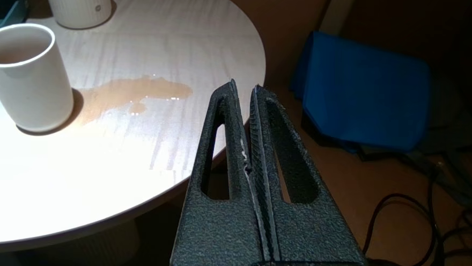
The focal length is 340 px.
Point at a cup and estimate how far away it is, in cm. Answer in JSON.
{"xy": [17, 52], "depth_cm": 37.0}
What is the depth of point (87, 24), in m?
0.539
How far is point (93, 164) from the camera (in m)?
0.357
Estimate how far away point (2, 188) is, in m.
0.332
